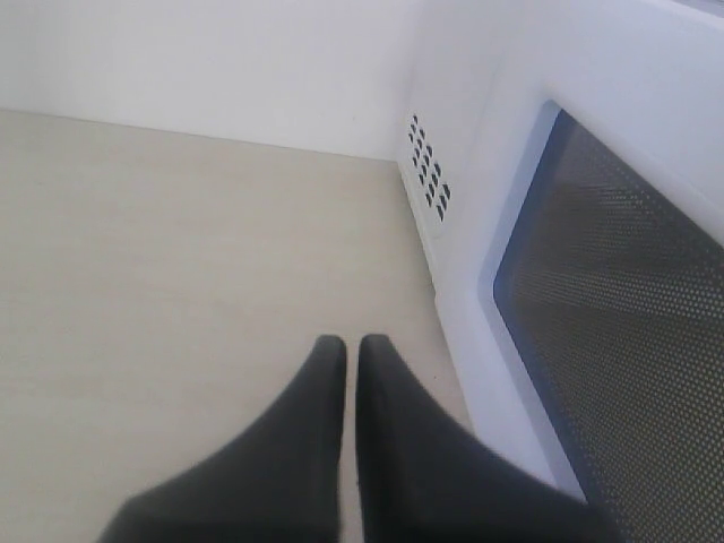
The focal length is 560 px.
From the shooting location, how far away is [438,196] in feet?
1.504

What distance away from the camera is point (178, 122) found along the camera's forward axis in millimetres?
597

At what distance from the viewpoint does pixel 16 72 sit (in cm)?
55.2

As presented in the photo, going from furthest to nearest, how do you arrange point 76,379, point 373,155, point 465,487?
1. point 373,155
2. point 76,379
3. point 465,487

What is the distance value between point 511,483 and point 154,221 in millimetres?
447

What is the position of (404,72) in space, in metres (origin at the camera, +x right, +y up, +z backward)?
(0.047, 0.182, -0.585)

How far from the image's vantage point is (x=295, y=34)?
55.3cm

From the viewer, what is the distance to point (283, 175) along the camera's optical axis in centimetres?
57.2

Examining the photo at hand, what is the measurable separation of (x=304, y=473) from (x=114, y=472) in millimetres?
258

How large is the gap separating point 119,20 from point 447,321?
16.35 inches

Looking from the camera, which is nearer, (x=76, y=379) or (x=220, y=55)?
(x=76, y=379)

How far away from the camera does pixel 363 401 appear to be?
0.324 feet

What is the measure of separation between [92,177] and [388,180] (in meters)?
0.290

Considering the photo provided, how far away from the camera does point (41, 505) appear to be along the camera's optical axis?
25.9cm

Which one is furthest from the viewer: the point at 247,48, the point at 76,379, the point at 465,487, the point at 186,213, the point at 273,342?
the point at 247,48

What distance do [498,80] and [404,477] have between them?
329mm

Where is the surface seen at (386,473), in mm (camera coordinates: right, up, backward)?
(3, -27, -68)

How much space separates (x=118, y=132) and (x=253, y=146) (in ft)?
0.459

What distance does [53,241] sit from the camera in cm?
42.1

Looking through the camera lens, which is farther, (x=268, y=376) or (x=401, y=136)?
(x=401, y=136)

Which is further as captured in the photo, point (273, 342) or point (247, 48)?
point (247, 48)

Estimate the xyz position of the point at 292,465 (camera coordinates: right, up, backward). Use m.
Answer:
(-0.008, -0.026, -0.066)

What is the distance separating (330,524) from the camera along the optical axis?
5.3 centimetres
